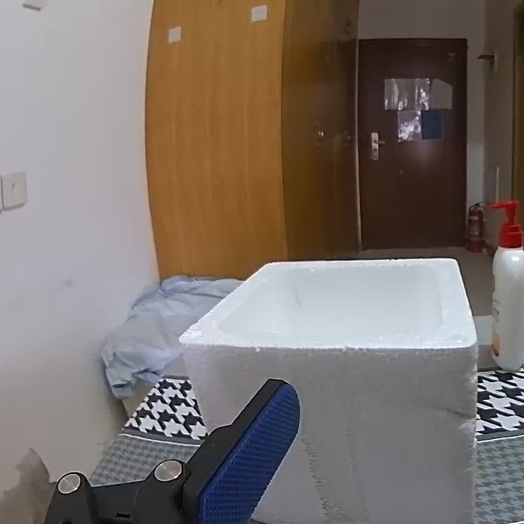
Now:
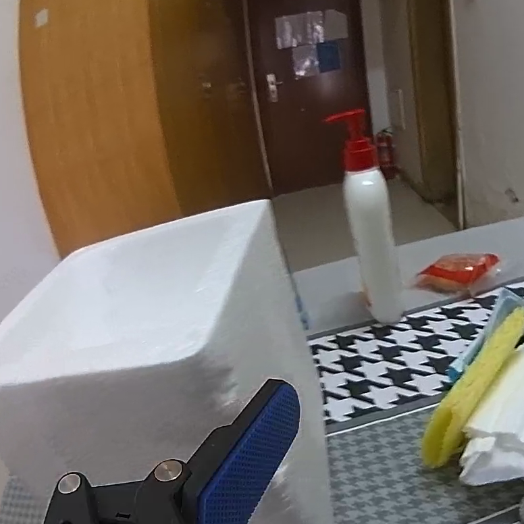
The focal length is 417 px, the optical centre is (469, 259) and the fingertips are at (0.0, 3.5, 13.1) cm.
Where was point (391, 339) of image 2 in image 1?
[513, 382]
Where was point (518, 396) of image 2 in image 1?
out of view
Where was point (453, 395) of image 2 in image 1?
out of view
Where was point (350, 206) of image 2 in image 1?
[497, 274]
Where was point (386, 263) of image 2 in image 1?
[519, 323]
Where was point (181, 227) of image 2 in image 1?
[375, 264]
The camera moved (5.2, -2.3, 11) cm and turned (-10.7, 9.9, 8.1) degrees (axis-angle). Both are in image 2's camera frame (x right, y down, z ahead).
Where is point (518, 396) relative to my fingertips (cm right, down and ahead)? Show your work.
Match in image 1: out of view, so can't triangulate
Depth by eye ≈ 24.5 cm
Right of the camera ≈ 3.0 cm
Down from the camera ≈ 8.4 cm
From the fingertips = (right, down, depth) - fingertips = (3.0, 8.4, 24.5) - (0.0, 3.5, 13.1) = (3.0, 4.9, 11.4) cm
Between the fingers? no
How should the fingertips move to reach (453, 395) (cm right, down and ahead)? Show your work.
Match in image 1: out of view, so can't triangulate
Depth by eye ≈ 21.4 cm
Right of the camera ≈ -0.9 cm
Down from the camera ≈ 7.3 cm
From the fingertips = (right, down, depth) - fingertips = (-0.9, 7.3, 21.4) - (0.0, 3.5, 13.1) = (-0.9, 3.8, 8.3) cm
Between the fingers? no
